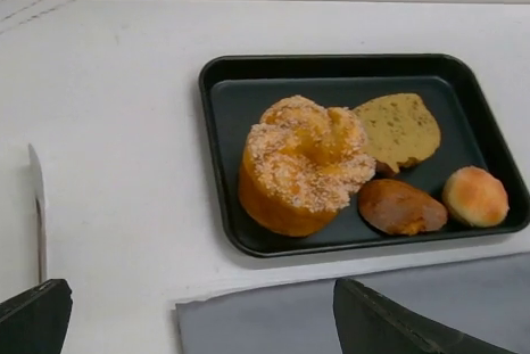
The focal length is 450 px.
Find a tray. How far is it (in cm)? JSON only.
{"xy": [239, 85], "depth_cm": 51.3}
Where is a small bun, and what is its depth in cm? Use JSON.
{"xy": [474, 196], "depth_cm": 45.0}
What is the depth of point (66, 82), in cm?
48.1
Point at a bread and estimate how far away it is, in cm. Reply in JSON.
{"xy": [403, 131], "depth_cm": 48.7}
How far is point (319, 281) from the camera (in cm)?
42.1
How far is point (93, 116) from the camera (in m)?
0.468
